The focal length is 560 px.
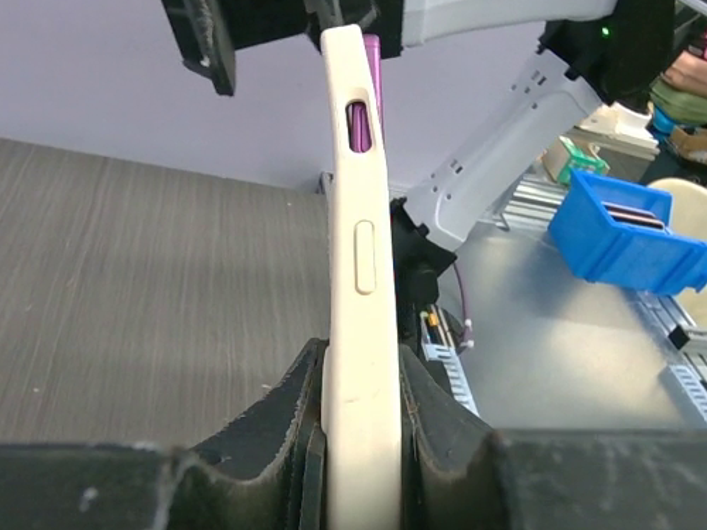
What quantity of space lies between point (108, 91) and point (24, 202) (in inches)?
7.38

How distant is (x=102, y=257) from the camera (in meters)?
0.60

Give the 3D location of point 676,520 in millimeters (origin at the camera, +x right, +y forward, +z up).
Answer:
(18, 30, -15)

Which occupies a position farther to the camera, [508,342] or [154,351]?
[508,342]

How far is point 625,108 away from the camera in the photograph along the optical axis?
1351 mm

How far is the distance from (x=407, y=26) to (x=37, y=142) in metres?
0.59

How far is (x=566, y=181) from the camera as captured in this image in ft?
3.53

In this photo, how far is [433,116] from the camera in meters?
0.82

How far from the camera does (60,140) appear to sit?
2.460 ft

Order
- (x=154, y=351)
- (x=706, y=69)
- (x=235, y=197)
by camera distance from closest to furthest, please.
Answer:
(x=154, y=351), (x=235, y=197), (x=706, y=69)

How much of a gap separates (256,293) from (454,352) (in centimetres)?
23.8

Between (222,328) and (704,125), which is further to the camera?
(704,125)

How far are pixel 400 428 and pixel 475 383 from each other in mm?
555

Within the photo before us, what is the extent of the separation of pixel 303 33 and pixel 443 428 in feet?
0.75

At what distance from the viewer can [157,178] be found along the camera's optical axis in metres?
0.73

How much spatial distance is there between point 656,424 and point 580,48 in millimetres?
458

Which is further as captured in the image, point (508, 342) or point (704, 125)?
point (704, 125)

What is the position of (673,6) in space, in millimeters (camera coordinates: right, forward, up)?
(244, 417, 197)

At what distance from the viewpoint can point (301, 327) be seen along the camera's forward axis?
603 millimetres

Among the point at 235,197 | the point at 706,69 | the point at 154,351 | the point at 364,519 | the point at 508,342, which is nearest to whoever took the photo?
the point at 364,519

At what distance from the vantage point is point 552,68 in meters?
0.47

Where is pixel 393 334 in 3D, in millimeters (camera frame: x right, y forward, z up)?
(7, 94, -12)

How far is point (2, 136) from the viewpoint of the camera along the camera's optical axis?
73.2 centimetres
